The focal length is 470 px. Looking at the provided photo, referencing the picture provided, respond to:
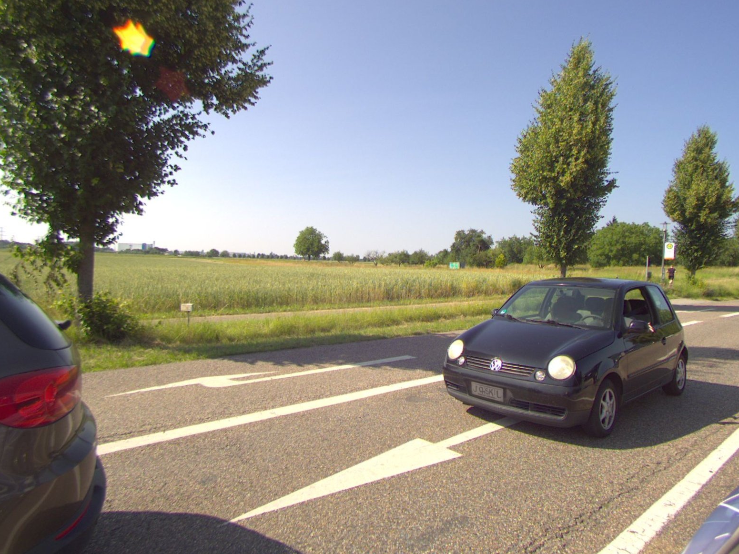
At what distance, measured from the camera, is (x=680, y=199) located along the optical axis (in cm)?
3424

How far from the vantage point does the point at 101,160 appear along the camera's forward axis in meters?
8.54

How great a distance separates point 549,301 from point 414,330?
209 inches

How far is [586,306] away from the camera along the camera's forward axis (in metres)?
6.85

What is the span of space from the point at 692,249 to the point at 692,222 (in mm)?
1863

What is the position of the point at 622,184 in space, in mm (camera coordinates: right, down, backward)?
(11339, -4010, -21595)

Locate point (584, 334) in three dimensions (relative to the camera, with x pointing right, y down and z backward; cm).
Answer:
(201, 52, -450)

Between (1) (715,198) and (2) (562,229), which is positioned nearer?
(2) (562,229)

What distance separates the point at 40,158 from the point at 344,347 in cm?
629

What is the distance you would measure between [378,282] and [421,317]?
22.2 feet

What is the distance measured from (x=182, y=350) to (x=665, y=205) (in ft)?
127

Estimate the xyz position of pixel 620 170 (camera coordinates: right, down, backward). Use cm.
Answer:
(1023, -418, -1955)

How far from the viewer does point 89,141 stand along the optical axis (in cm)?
747

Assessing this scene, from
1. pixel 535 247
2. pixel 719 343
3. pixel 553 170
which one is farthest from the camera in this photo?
pixel 535 247

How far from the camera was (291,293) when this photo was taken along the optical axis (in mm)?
18478

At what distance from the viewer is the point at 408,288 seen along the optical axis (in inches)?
894

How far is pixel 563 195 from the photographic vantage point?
20.4 m

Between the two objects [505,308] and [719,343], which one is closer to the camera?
[505,308]

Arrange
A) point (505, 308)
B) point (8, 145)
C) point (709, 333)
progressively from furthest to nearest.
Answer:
point (709, 333) → point (8, 145) → point (505, 308)

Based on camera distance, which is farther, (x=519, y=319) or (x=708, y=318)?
(x=708, y=318)

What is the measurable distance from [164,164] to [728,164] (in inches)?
1477

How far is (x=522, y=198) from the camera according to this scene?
22.7m

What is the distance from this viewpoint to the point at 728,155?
1309 inches
